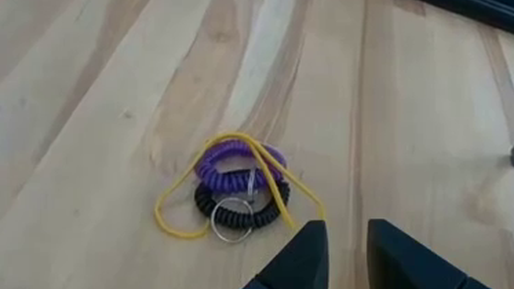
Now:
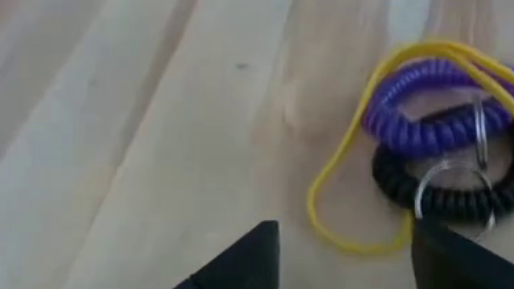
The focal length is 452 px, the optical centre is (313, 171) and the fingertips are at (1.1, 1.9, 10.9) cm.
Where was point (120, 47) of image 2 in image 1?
[43, 83]
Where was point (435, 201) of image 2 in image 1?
[222, 215]
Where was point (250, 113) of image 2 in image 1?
[129, 149]
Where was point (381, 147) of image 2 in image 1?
[201, 183]
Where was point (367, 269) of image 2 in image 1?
[180, 245]
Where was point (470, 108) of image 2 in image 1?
[249, 172]
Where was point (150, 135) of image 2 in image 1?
[61, 149]
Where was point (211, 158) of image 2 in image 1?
[100, 172]
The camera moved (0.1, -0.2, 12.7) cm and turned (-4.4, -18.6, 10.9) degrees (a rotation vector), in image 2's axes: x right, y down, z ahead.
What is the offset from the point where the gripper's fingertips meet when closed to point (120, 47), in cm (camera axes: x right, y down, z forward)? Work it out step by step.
Match in image 1: (43, 83)
Lens distortion: small
Without the rotation = (43, 83) rotated by (4.4, 18.6, -10.9) degrees = (199, 94)
Disparity in x = 199 - 120 = 79 px
Pixels from centre = 199 - 313 = -114 px
Depth = (focal length * move right - pixels from centre * move ahead) / disparity = (452 * 0.1 - (-114) * 12.7) / 79 = (45.2 - (-1447.8)) / 79 = 1493 / 79 = 18.9 cm
Right of the camera = (x - centre x) * depth / focal length = (120 - 313) * 18.9 / 452 = -8.1 cm
Down from the camera = (y - centre y) * depth / focal length = (47 - 171) * 18.9 / 452 = -5.2 cm
Offset = (right, down, depth) - fingertips = (-8.1, -5.2, 18.9) - (1.1, 1.9, 10.9) = (-9.2, -7.1, 8.0) cm
Between the fingers? no
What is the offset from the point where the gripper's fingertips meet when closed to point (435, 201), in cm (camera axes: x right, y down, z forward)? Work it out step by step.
Match in image 1: (222, 215)
Lens distortion: small
Without the rotation = (222, 215) rotated by (4.4, 18.6, -10.9) degrees = (376, 182)
Disparity in x = 376 - 435 = -59 px
Pixels from centre = 376 - 313 = 63 px
Depth = (focal length * move right - pixels from centre * move ahead) / disparity = (452 * 0.1 - 63 * 12.7) / (-59) = (45.2 - 800.1) / (-59) = -754.9 / (-59) = 12.8 cm
Right of the camera = (x - centre x) * depth / focal length = (435 - 313) * 12.8 / 452 = 3.5 cm
Down from the camera = (y - centre y) * depth / focal length = (201 - 171) * 12.8 / 452 = 0.8 cm
Offset = (right, down, depth) - fingertips = (3.5, 0.8, 12.8) - (1.1, 1.9, 10.9) = (2.4, -1.1, 1.9) cm
Between the fingers? no
